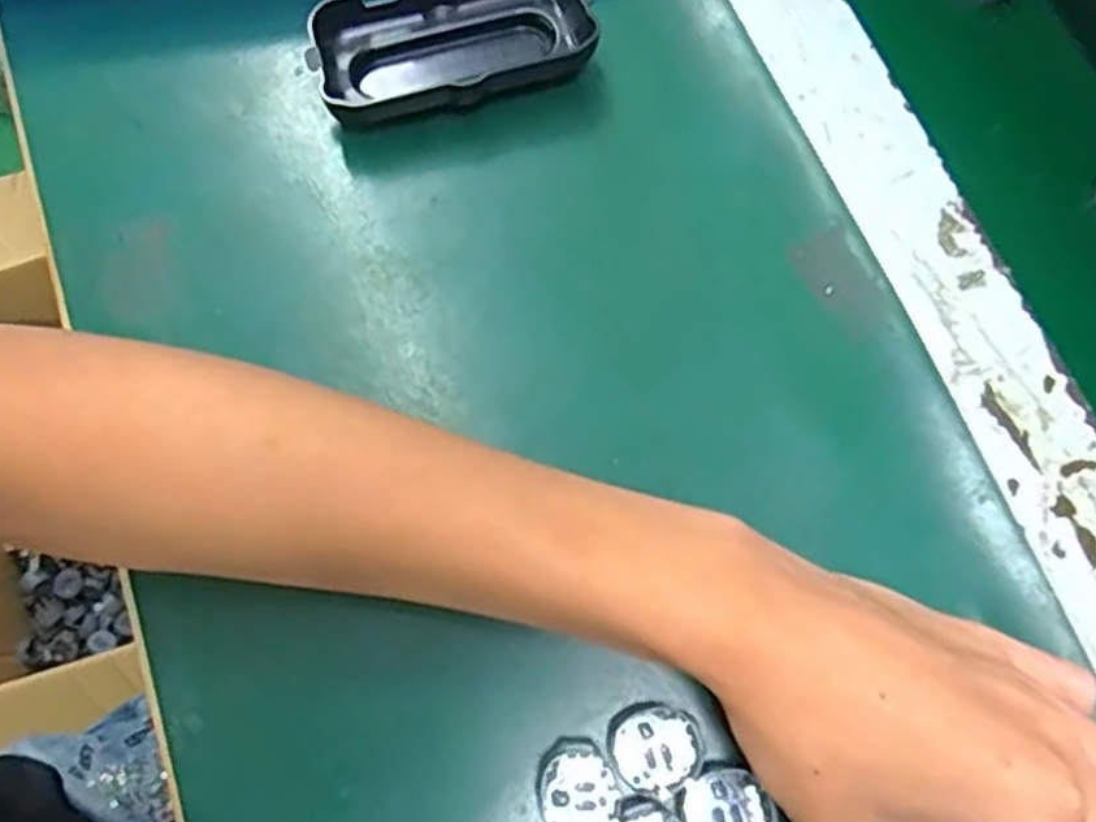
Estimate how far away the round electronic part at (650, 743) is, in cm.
27.8
